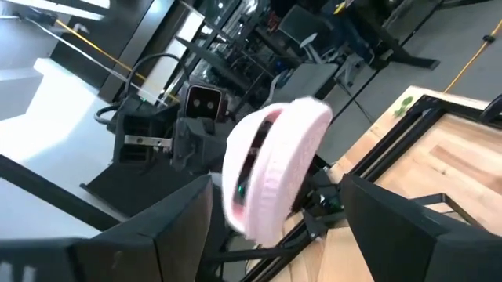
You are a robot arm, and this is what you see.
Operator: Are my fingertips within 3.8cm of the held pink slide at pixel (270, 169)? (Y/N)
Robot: N
